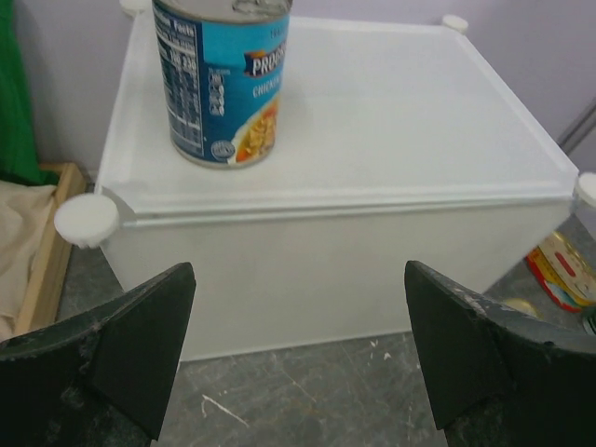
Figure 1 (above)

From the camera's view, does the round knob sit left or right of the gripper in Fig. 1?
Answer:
left
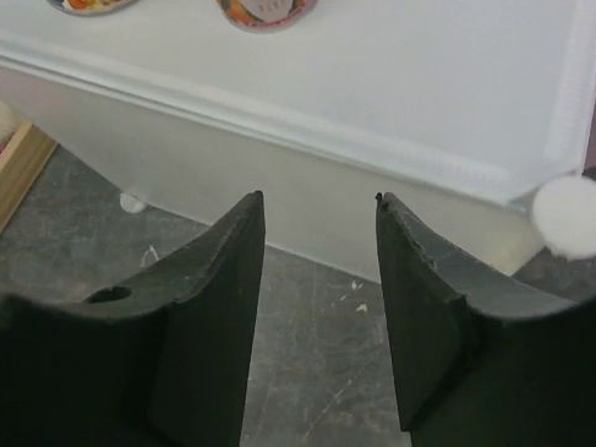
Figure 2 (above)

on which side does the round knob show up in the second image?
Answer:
right
